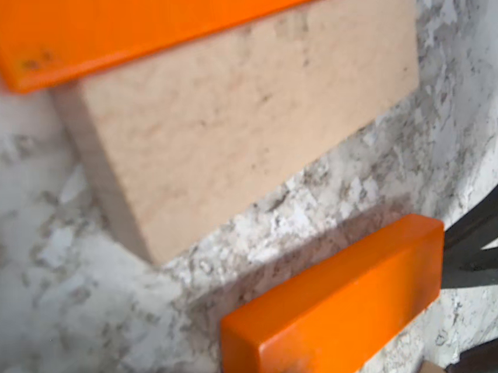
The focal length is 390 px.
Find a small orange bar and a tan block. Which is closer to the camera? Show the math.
Small orange bar: pixel (333, 321), depth: about 9.6 cm
Tan block: pixel (237, 121), depth: about 7.0 cm
Depths: 7.0 < 9.6
Closer: tan block
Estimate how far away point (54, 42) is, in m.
0.05
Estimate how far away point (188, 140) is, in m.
0.06
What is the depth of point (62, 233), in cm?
6.6
